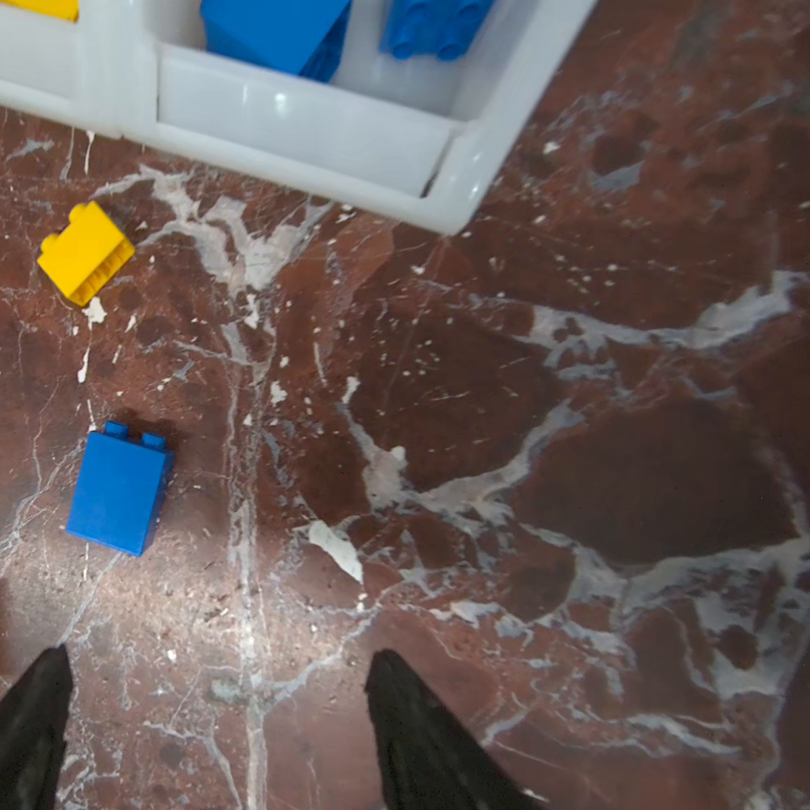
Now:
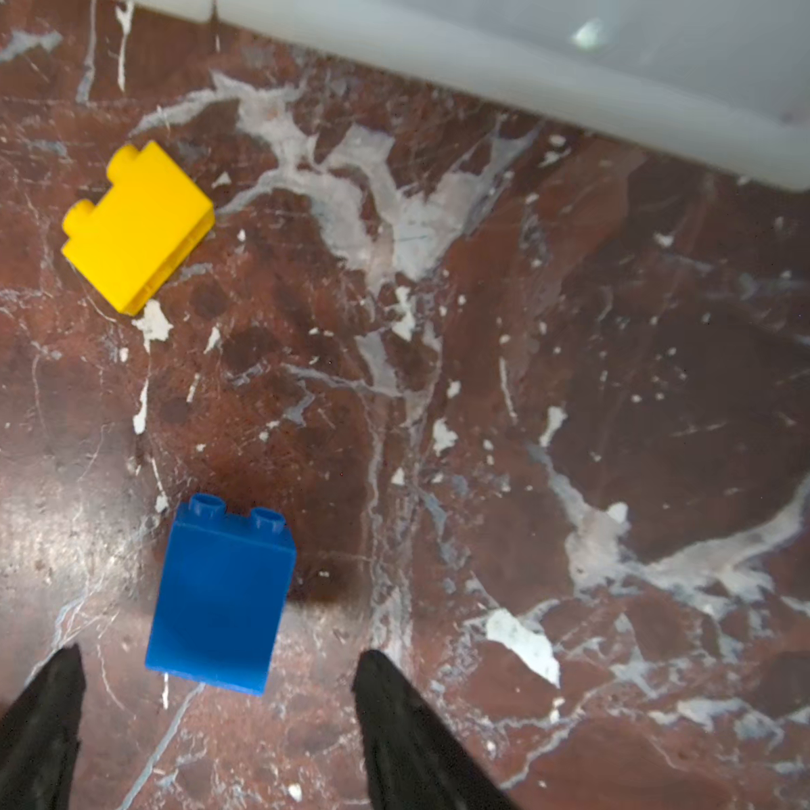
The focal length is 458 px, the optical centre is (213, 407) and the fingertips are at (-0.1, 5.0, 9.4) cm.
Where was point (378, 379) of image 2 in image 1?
[235, 353]
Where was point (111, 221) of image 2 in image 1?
[66, 244]
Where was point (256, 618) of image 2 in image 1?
[137, 499]
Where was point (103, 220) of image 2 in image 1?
[62, 243]
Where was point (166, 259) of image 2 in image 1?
[98, 267]
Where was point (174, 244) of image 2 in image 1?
[102, 258]
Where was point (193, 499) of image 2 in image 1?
[107, 422]
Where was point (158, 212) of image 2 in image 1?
[93, 240]
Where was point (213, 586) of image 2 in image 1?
[111, 476]
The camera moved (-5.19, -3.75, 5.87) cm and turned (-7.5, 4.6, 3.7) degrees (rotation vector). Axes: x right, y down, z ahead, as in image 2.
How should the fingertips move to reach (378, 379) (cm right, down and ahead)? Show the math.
In image 1: (235, 353)
Lens distortion: small
Corrected for the turn = (235, 353) rotated by (7.5, -4.6, -3.7) degrees = (193, 291)
Shift in x = 193 − 378 = -185 px
Pixels from centre = 193 − 213 = -20 px
Depth = (focal length × move right − pixels from centre × move ahead) ÷ shift = (458 × (-5.19) − (-20) × 5.87) ÷ (-185) = (-2377.02 − (-117.4)) ÷ (-185) = -2259.62 ÷ (-185) = 12.2 cm
Right of the camera = (x − centre x) × depth ÷ focal length = (378 − 213) × 12.2 ÷ 458 = 4.4 cm
Down from the camera = (y − centre y) × depth ÷ focal length = (379 − 407) × 12.2 ÷ 458 = -0.7 cm
Offset = (right, down, depth) − fingertips = (4.4, -0.7, 12.2) − (-0.1, 5.0, 9.4) = (4.5, -5.7, 2.8) cm
Would the fingertips close on that exact spot? no
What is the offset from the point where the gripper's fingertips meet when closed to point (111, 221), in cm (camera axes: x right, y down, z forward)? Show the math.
In image 1: (66, 244)
Lens distortion: small
Corrected for the turn = (66, 244) rotated by (7.5, -4.6, -3.7) degrees = (1, 178)
Shift in x = 1 − 111 = -110 px
Pixels from centre = 1 − 213 = -212 px
Depth = (focal length × move right − pixels from centre × move ahead) ÷ shift = (458 × (-5.19) − (-212) × 5.87) ÷ (-110) = (-2377.02 − (-1244.44)) ÷ (-110) = -1132.58 ÷ (-110) = 10.3 cm
Right of the camera ≈ -2.3 cm
Down from the camera ≈ -4.0 cm
Offset = (right, down, depth) − fingertips = (-2.3, -4.0, 10.3) − (-0.1, 5.0, 9.4) = (-2.2, -9.0, 0.9) cm
Would the fingertips close on that exact spot? no
